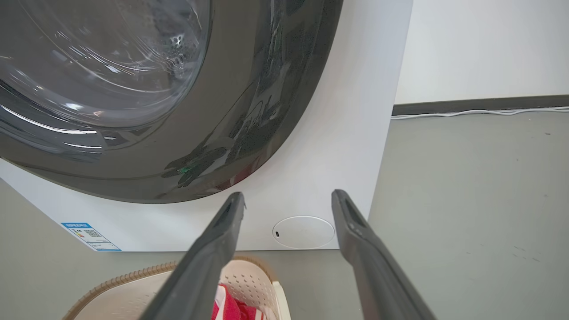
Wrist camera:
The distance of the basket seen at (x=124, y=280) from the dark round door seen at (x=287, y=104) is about 34.2 centimetres.
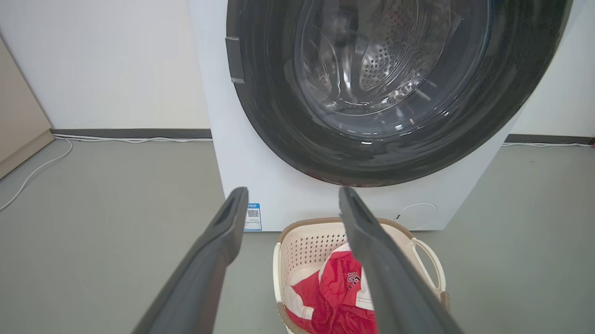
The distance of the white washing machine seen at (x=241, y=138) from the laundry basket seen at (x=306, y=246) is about 27.4 centimetres.
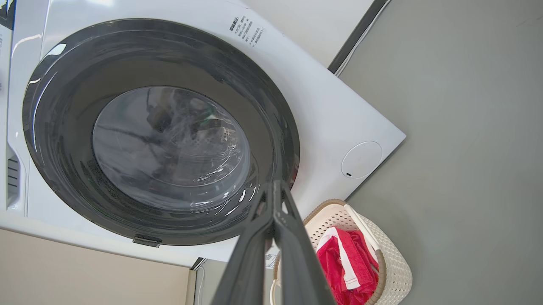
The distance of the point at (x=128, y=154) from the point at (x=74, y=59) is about 20.3 centimetres.
